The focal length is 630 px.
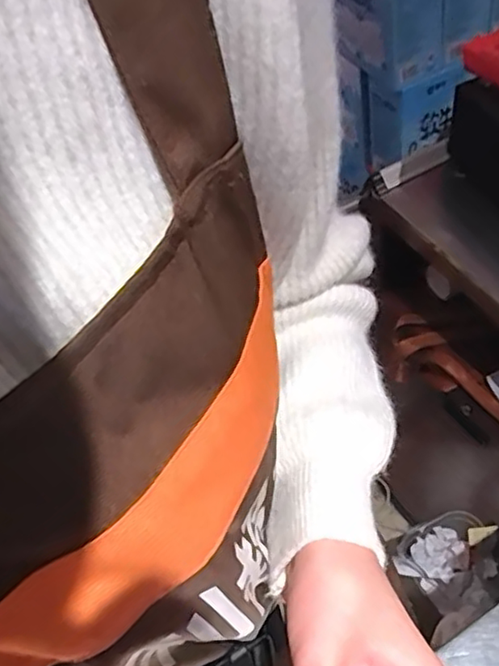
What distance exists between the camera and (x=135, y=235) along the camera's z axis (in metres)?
0.22

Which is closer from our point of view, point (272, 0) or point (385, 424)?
point (272, 0)

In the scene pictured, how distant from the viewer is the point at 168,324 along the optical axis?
215 mm

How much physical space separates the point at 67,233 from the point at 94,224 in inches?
0.40

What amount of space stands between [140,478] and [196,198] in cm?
9.3

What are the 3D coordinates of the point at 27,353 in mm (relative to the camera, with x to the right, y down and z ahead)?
(-65, 9, 203)

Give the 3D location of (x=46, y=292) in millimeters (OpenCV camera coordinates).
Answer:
(-56, -8, 195)

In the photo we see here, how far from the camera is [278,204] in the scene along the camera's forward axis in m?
0.26

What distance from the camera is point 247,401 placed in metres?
0.24

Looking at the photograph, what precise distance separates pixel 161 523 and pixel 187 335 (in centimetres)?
6.4

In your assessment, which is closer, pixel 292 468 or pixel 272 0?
pixel 272 0

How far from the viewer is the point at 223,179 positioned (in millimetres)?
237

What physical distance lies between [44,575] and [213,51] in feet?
0.56

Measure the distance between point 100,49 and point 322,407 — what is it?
0.19 metres

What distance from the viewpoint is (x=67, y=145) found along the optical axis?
0.673 ft

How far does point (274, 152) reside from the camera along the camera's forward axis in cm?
24.1

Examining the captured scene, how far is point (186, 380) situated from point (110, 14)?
0.333 ft

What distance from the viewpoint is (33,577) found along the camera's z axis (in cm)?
19.9

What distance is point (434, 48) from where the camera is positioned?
1.29 meters

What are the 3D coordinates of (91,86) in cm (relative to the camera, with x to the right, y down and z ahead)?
(-4.2, -6.4, 20.6)
